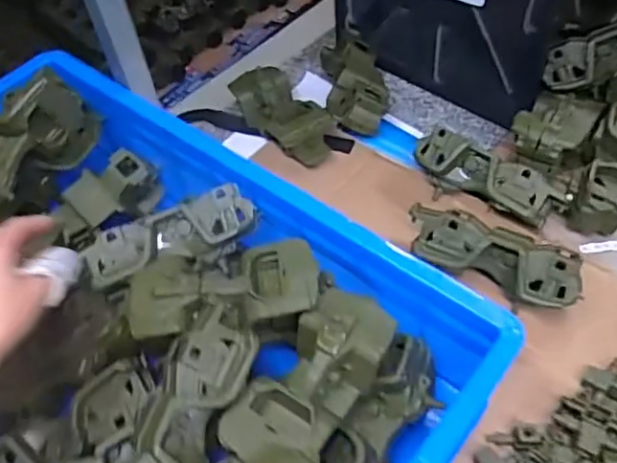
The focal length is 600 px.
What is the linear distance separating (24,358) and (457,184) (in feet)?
1.642

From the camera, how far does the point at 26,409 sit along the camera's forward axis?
565mm

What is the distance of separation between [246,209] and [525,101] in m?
0.412

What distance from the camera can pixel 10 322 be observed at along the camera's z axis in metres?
0.390

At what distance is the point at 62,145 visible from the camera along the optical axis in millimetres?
697

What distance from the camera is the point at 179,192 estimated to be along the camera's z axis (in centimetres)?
73.8

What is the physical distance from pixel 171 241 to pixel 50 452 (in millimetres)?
220

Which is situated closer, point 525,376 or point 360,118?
point 525,376

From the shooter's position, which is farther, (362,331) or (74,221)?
(74,221)

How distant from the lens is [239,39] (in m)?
1.847

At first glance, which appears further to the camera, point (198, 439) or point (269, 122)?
point (269, 122)

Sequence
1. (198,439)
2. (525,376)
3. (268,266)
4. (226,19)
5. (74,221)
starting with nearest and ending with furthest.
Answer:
(198,439)
(268,266)
(525,376)
(74,221)
(226,19)

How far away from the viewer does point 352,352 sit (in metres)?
0.502

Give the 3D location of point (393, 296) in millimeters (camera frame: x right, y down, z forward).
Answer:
(81, 61, 573)

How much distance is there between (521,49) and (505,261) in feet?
0.917

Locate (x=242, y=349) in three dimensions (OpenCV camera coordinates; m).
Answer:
(-0.053, 0.096, 0.490)

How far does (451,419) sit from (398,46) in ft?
1.993

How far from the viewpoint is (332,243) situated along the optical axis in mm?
588

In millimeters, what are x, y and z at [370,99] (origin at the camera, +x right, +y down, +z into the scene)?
(80, -173, 785)

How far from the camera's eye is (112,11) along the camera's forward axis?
2.044ft

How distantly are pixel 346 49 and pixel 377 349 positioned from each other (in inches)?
19.28

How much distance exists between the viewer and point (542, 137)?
0.680m

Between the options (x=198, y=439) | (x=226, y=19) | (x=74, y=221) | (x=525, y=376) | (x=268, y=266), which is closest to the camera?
(x=198, y=439)
